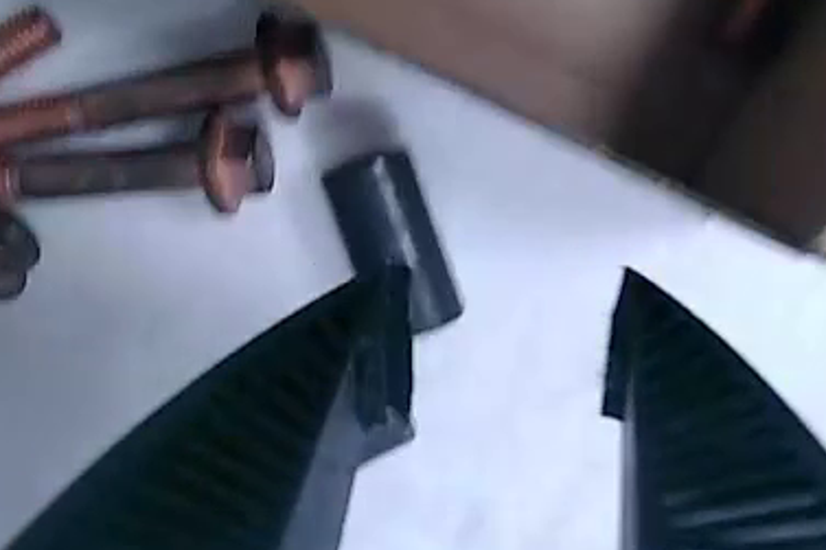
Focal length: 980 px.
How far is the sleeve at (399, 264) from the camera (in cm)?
17.8
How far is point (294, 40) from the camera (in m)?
0.178
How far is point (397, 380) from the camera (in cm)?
12.6
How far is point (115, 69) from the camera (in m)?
0.194
